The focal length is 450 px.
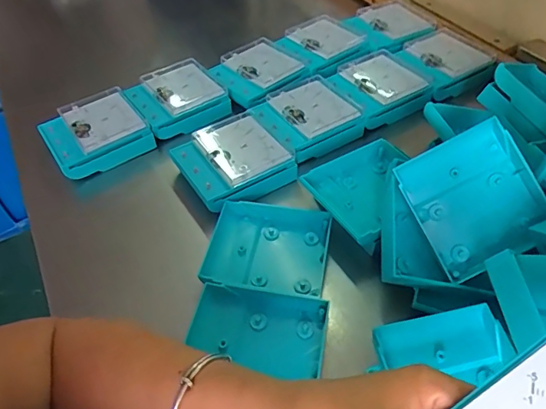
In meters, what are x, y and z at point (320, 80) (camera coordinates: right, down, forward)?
(0.064, -0.167, 0.606)

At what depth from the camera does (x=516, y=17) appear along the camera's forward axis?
0.664 m

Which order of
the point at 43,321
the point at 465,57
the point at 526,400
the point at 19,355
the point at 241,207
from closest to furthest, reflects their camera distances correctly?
the point at 526,400 < the point at 19,355 < the point at 43,321 < the point at 241,207 < the point at 465,57

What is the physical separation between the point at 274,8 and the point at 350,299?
97.9 cm

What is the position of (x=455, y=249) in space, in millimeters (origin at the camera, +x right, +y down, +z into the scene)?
(165, 41, 412)

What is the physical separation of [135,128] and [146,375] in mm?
342

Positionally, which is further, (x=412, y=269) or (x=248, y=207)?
(x=248, y=207)

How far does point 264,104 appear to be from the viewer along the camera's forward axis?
1.883ft

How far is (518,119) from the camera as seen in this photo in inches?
20.01

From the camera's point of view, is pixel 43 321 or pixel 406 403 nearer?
pixel 406 403

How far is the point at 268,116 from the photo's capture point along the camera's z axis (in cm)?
55.6

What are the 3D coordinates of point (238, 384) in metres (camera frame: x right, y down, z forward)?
(-0.020, 0.105, 0.261)

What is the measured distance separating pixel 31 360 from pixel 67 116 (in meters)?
0.370

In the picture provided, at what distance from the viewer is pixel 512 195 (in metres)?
0.404

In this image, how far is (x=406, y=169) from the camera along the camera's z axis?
1.320 feet

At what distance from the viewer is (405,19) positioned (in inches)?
27.69

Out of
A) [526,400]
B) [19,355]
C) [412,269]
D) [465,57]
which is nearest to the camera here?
[526,400]

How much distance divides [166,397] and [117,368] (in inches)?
1.43

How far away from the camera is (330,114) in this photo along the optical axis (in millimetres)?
551

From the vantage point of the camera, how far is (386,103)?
571mm

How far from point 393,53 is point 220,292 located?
437 mm

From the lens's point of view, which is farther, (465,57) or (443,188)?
(465,57)

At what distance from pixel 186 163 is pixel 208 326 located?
19.4 centimetres
